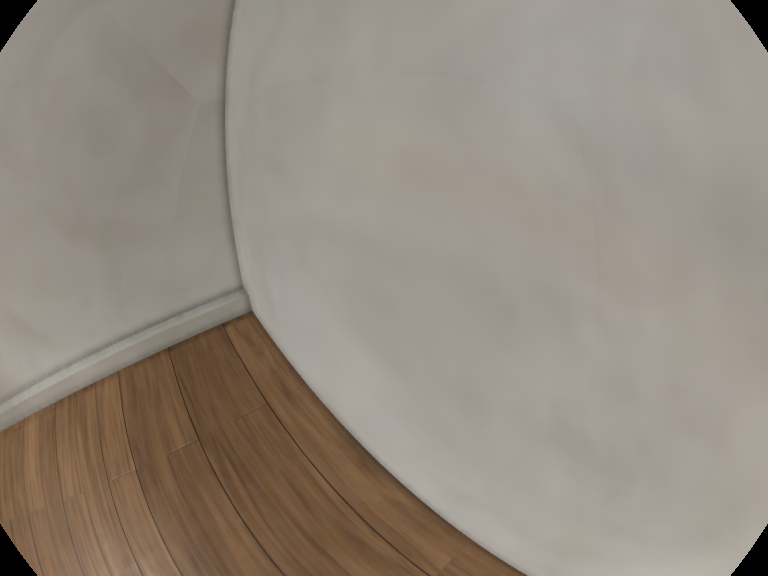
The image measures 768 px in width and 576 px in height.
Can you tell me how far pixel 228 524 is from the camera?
0.450 meters

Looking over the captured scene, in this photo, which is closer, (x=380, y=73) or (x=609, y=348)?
(x=609, y=348)

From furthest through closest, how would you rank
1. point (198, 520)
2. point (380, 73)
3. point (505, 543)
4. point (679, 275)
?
1. point (198, 520)
2. point (505, 543)
3. point (380, 73)
4. point (679, 275)

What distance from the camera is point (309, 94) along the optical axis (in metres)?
0.360

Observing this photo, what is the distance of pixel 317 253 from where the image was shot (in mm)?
504

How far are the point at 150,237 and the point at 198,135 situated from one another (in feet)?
1.318

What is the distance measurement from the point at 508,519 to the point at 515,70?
0.695 meters

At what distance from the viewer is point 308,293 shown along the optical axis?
59.8cm

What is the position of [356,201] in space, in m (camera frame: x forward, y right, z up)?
(0.372, -0.039, 0.123)

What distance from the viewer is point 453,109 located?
220 mm

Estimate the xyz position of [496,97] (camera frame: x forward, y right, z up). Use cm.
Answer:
(18.5, 10.0, 16.9)

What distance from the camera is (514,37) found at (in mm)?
144

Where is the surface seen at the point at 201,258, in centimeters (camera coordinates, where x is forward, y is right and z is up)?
(91.9, -73.5, 11.9)

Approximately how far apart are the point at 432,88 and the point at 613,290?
0.845 ft

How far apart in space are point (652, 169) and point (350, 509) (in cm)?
87.8

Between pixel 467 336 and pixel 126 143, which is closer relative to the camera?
pixel 467 336

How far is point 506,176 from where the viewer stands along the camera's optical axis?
212 mm

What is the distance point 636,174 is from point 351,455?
87.6cm

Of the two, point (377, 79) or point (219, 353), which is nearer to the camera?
point (377, 79)

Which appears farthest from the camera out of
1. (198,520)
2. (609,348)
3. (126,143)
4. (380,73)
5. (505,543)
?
(126,143)

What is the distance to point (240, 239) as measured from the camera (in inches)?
36.24

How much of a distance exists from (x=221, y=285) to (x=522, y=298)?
1169 mm

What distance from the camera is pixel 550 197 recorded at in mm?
190
